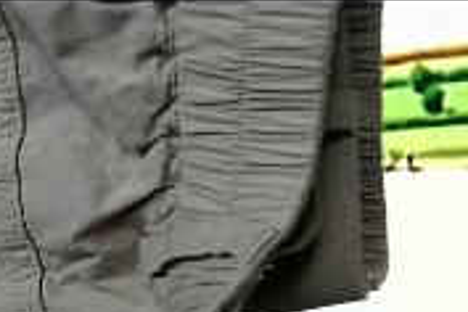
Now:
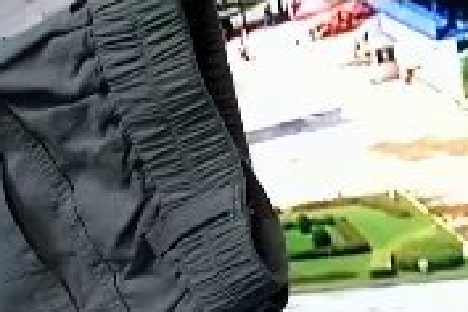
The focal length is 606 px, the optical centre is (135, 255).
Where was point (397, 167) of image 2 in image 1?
out of view
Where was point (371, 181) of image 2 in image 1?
out of view
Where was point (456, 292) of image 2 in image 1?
out of view
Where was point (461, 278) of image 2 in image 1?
out of view
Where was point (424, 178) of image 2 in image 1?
out of view
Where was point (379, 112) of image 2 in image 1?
out of view
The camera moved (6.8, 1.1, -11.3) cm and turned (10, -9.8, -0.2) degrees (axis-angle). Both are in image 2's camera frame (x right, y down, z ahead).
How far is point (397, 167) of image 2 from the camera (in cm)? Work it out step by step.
Match in image 1: out of view, so can't triangulate
Depth by eye ~ 25.1 cm
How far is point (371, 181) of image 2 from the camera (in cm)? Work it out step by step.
Match in image 1: out of view, so can't triangulate
Depth by eye ~ 25.7 cm
